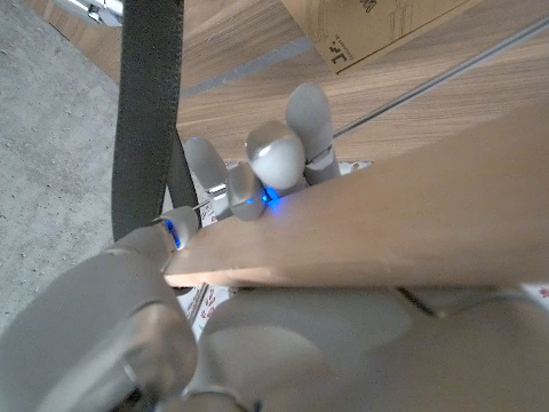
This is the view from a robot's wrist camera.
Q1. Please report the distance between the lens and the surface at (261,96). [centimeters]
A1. 50.3 centimeters

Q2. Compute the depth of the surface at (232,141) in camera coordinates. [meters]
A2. 0.703 meters

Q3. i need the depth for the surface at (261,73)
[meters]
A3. 0.453 meters

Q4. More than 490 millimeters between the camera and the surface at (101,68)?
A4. Yep

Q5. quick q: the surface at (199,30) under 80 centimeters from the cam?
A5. Yep

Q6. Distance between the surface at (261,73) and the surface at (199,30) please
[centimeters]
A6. 11.9 centimeters

